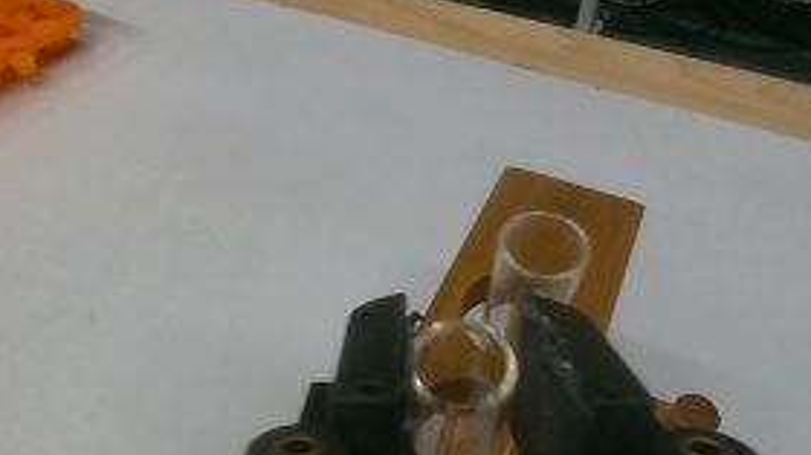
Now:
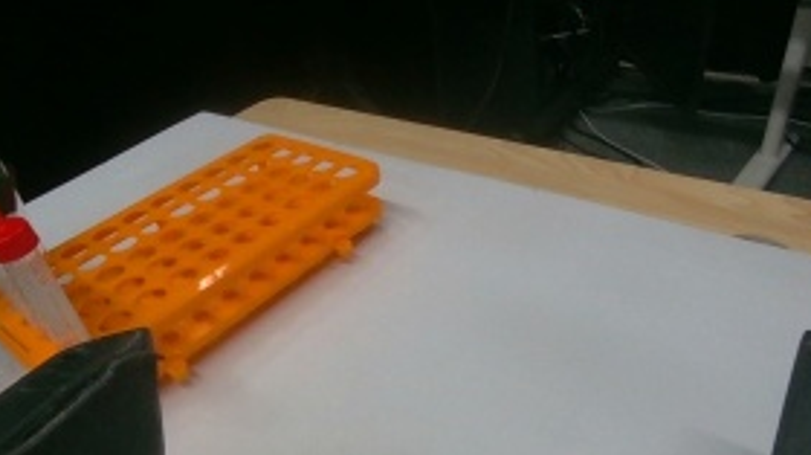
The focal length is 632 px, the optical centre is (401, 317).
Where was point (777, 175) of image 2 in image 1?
hidden
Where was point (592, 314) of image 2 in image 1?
[325, 141]
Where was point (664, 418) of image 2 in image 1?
[387, 250]
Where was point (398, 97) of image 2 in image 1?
out of view
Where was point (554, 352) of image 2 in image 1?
[274, 183]
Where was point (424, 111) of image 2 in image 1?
out of view
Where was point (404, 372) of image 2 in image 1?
[84, 212]
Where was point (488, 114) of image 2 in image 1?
out of view
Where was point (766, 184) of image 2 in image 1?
hidden
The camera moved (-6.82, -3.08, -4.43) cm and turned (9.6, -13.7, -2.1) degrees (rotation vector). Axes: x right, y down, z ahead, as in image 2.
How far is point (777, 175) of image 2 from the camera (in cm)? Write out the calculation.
Match in image 1: hidden, so can't triangulate
Estimated depth ≈ 155.2 cm
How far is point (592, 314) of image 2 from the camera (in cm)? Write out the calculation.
Match in image 1: (325, 141)
Lens distortion: small
With the camera's turn undone = (325, 141) rotated by (-9.6, 13.7, 2.1) degrees = (482, 251)
Parallax in x = 482 - 592 = -110 px
Pixels from centre = 482 - 401 = 81 px
Depth = (focal length * move right - pixels from centre * move ahead) / parallax = (632 * (-6.82) - 81 * (-4.43)) / (-110) = (-4310.24 - (-358.83)) / (-110) = -3951.41 / (-110) = 35.9 cm
